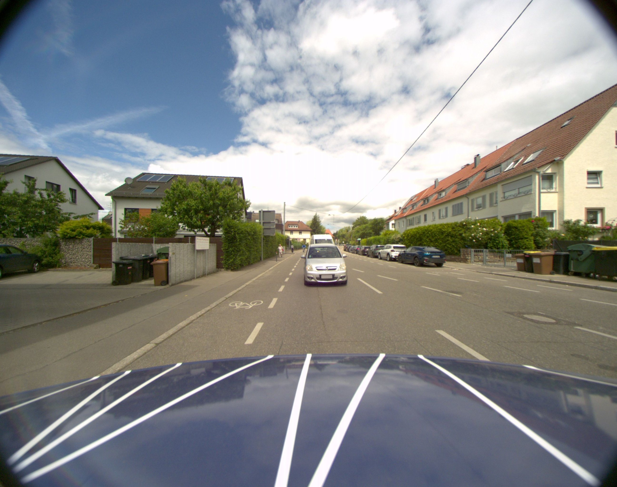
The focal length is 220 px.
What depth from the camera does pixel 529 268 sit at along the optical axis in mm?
11082

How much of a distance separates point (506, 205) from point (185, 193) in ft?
85.7

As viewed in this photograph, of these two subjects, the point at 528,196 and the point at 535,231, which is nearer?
the point at 535,231

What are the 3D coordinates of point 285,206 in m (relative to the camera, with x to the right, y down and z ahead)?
(-4.28, -6.96, 38.83)

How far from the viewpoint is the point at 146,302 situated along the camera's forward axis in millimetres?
6385

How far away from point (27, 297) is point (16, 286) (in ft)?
10.4

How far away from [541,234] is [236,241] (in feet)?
69.1

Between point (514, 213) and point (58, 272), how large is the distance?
33000 millimetres

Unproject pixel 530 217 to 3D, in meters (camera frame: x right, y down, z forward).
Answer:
(18.12, -2.36, 17.79)

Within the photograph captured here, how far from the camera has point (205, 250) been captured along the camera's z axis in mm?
10484

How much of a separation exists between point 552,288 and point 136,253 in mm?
17831

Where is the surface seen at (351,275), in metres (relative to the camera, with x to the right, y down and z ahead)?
(2.25, 1.58, 11.64)

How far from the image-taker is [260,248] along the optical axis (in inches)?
692

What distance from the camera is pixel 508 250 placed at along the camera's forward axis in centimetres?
1534

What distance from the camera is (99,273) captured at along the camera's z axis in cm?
1227

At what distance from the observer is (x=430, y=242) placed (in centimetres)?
2036

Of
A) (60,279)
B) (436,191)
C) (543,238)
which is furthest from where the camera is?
(436,191)

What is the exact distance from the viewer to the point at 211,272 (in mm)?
11544

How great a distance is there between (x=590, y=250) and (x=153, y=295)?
1715 centimetres

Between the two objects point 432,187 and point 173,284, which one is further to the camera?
point 432,187

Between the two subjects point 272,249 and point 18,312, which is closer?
point 18,312

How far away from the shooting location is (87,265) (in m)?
12.8

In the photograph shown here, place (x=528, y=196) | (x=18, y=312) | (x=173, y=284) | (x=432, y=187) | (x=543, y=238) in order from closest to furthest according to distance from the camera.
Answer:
(x=18, y=312) → (x=173, y=284) → (x=543, y=238) → (x=528, y=196) → (x=432, y=187)
